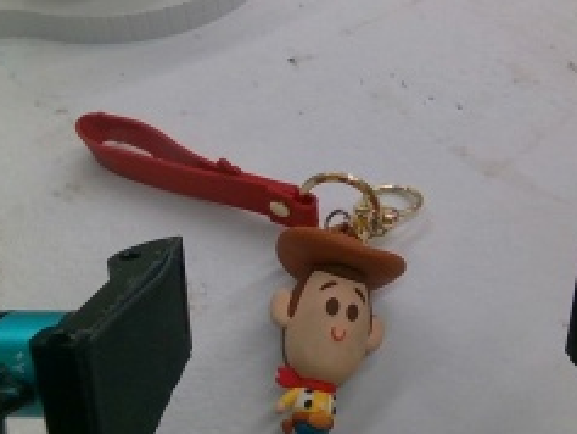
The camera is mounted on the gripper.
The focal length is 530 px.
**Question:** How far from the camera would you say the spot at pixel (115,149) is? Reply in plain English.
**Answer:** Approximately 0.215 m.

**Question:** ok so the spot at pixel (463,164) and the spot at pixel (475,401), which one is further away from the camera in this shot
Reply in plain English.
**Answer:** I'd go with the spot at pixel (463,164).

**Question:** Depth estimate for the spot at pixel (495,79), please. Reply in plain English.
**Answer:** Estimated at 0.262 m.

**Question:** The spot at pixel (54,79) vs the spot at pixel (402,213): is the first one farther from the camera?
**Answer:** yes

